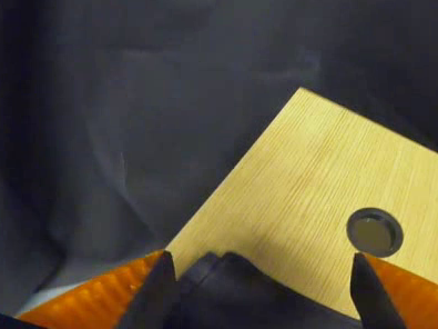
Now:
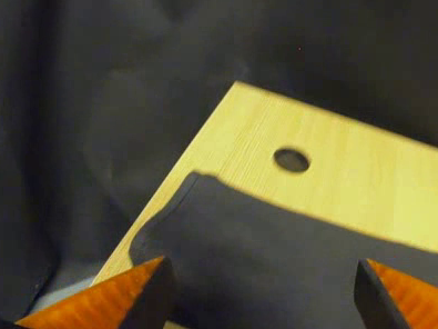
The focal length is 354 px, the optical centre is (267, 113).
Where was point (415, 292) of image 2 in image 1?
on the gripper
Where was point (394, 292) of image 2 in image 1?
on the gripper
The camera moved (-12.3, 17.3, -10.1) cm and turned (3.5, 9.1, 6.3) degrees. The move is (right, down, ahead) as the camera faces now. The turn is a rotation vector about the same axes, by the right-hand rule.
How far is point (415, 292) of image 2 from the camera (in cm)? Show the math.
Same point in image 1: it moves with the camera, so can't triangulate
Depth ≈ 10.9 cm
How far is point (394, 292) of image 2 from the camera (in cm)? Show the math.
Same point in image 1: it moves with the camera, so can't triangulate
Depth ≈ 11.2 cm
